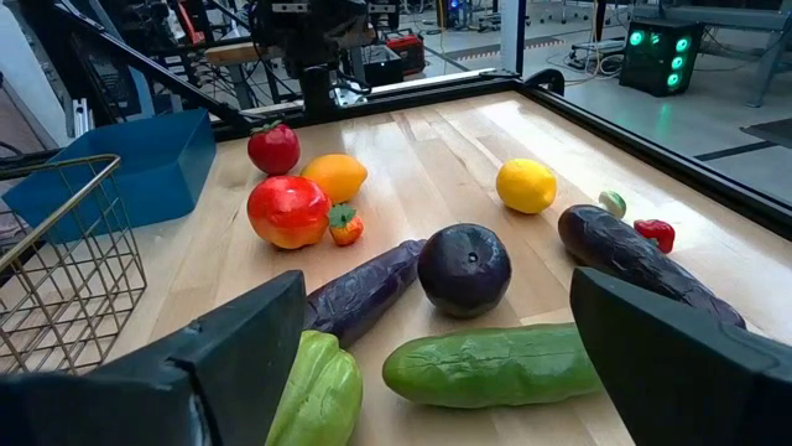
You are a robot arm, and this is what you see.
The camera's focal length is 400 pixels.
the cucumber L/R of the gripper ... right
end effector advance needed to reach the cucumber (metres) ... 0.084
